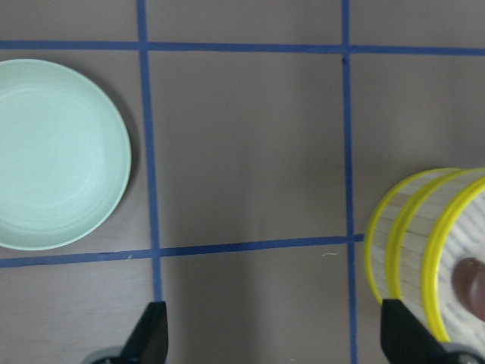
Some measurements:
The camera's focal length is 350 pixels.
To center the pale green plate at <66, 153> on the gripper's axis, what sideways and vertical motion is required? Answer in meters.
left 0.213 meters and up 0.066 meters
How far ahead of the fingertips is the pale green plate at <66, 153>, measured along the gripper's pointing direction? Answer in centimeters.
around 24.1 centimeters
